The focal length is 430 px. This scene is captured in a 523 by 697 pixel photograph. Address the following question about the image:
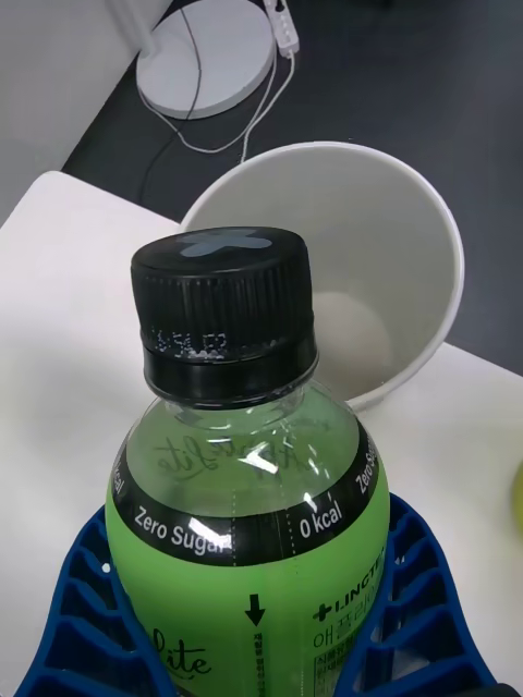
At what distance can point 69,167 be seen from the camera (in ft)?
5.593

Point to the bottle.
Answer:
(245, 479)

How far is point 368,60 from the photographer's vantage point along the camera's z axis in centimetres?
150.3

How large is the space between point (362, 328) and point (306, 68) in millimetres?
1477

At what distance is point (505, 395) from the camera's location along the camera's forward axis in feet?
1.479

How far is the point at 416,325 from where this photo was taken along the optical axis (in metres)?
0.377

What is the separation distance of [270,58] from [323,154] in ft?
5.180

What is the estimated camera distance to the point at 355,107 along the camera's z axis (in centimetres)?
145.7

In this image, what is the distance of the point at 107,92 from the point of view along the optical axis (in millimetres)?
1747

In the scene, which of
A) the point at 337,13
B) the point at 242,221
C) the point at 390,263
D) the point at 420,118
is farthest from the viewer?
the point at 337,13

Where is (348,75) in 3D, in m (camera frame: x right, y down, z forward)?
(0.322, -0.985, 1.506)

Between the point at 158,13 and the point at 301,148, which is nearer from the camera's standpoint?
the point at 301,148

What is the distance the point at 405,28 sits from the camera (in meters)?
1.502

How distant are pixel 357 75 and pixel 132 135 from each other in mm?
875

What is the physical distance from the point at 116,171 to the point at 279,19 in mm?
854

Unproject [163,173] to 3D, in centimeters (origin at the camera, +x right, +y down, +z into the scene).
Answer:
(-34.6, -66.1, 157.7)

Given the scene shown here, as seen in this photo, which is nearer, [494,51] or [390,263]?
[390,263]

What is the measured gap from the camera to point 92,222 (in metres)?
0.646
